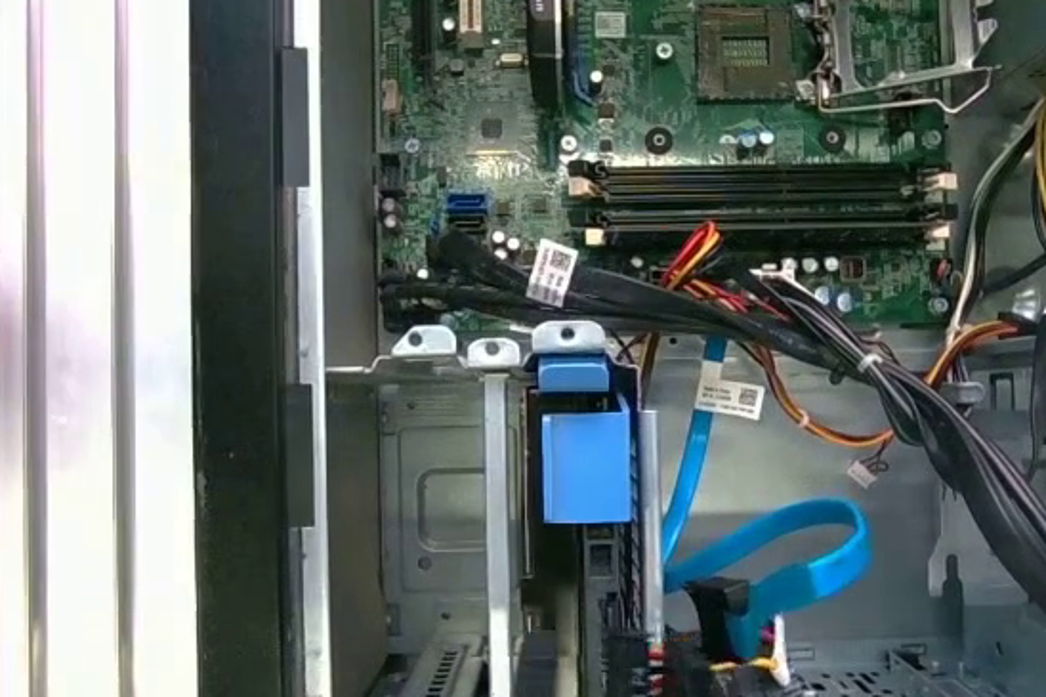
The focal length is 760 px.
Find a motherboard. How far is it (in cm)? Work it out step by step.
Location: (611, 79)
Edges: (380, 116), (945, 116)
Size in the image = 945 - 380 = 565 px
Actual size ≈ 24.3 cm
Distance = focal length × actual size / size in the image = 760 × 24.3 / 565 = 32.7 cm
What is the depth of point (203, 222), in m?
0.16
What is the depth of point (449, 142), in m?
0.32
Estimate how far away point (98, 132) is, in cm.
34.0
